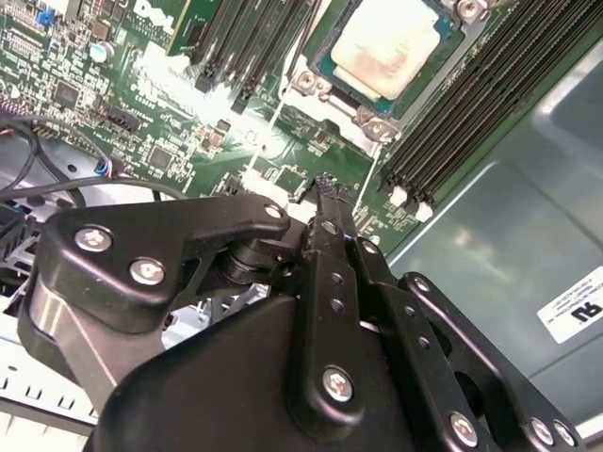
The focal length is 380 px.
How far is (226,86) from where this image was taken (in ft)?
0.619

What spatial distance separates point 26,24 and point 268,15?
12.2 cm

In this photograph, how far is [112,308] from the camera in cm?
6.5

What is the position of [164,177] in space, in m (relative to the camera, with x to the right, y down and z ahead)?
(-0.084, -0.029, 0.232)

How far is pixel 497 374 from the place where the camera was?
0.305 ft

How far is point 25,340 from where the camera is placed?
76 mm

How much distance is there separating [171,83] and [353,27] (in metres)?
0.100

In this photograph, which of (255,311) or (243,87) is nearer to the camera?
(255,311)

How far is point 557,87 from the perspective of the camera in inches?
7.81

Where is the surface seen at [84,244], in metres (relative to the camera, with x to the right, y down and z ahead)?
(-0.039, 0.004, 0.067)

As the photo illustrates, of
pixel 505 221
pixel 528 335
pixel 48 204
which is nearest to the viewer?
pixel 528 335

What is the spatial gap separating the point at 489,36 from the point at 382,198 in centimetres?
10.3

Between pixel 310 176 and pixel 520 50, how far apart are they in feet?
0.422

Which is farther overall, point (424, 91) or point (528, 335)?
point (424, 91)

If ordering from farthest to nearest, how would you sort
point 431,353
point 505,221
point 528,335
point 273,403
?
point 505,221
point 528,335
point 431,353
point 273,403

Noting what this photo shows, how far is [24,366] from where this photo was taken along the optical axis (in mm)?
207

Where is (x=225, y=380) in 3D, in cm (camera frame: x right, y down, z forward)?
(-1.2, 2.5, 6.0)

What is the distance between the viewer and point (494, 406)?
0.089 metres

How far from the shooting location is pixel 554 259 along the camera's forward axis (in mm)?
155

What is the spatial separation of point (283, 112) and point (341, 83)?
36 millimetres

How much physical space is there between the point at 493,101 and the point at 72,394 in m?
0.295

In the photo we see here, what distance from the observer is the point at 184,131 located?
215 mm
